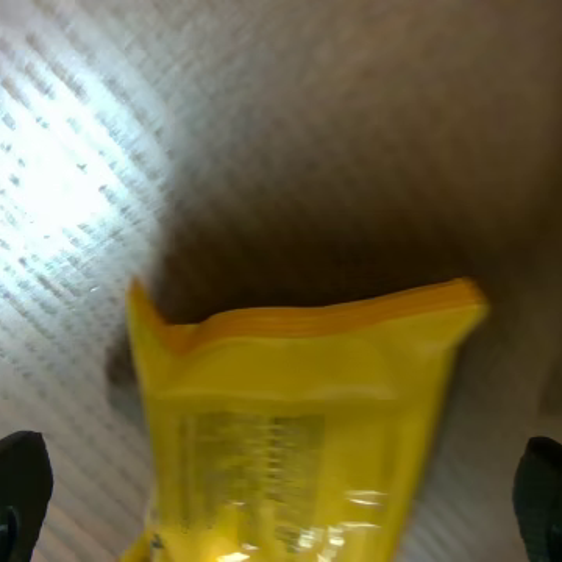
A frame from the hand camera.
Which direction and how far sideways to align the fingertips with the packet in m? 0.003 to the right
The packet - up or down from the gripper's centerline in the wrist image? up
